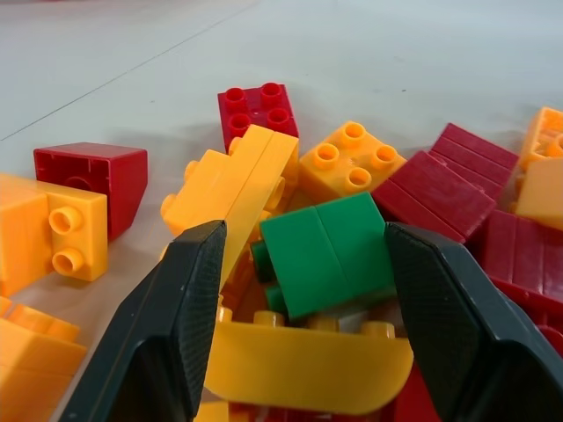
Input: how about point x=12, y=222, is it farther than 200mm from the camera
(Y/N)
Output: N
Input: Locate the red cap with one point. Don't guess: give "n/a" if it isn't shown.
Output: n/a
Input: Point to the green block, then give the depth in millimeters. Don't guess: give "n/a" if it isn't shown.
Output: x=325, y=256, 100mm
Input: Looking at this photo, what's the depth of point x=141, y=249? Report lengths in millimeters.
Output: 133mm
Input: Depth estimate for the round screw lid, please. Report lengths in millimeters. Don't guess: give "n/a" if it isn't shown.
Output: n/a
